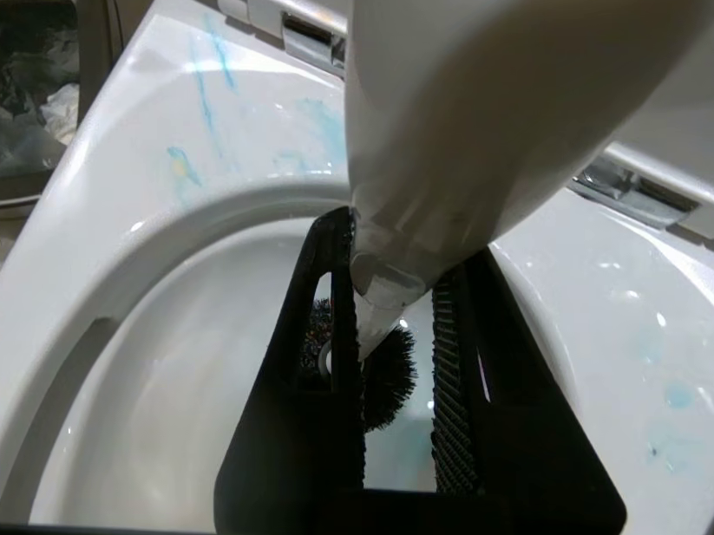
Comparing the point at (239, 79) with the point at (689, 126), the nearer to the camera is the point at (689, 126).
A string stretched from the point at (237, 159) to the point at (660, 218) would measure 22.5 centimeters.
The picture puts the point at (660, 218) at a depth of 29.0 centimeters.
As far as I can tell, the point at (671, 521) is 27.5 centimeters from the camera.
The distance from the camera to the point at (180, 88) is 31.3 centimeters.
The point at (235, 152) appears at a camera distance of 30.7 centimeters.
